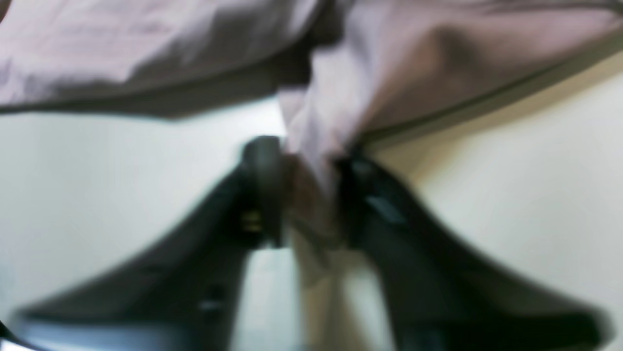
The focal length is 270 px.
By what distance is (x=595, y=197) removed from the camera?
9.2 cm

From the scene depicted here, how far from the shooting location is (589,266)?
0.09 m

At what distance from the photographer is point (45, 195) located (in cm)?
14.4

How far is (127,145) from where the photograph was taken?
0.13 m

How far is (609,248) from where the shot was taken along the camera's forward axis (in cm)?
8.8

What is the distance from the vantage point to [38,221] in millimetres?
143

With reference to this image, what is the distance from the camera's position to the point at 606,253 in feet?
0.29

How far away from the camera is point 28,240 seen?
0.466 feet

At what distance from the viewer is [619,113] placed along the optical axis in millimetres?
95
